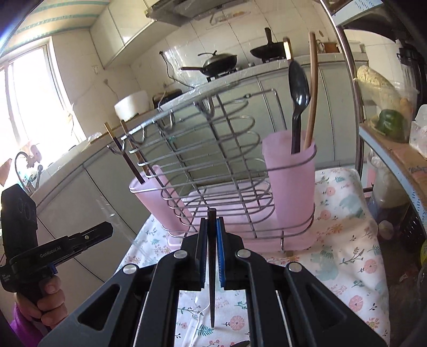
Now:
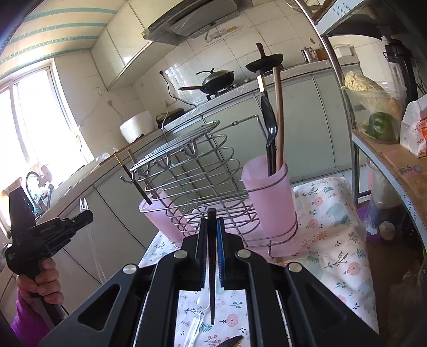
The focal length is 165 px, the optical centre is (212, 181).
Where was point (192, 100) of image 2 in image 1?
[191, 82]
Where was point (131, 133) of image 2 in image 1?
[126, 112]
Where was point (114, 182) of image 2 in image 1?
[104, 161]
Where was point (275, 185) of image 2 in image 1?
[303, 164]
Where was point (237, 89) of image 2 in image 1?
[240, 72]
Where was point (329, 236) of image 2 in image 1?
[344, 229]
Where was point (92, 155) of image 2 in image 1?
[84, 135]
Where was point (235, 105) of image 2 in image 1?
[236, 88]
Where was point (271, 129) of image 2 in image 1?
[299, 99]
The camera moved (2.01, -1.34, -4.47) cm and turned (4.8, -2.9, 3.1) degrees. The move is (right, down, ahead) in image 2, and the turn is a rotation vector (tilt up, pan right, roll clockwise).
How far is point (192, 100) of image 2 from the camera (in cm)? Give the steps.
In image 1: (191, 82)
Lens distortion: too large to triangulate
Depth by eye ≈ 155.9 cm
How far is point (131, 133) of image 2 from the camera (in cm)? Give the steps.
In image 1: (126, 112)
Lens distortion: too large to triangulate
Depth by eye ≈ 127.1 cm
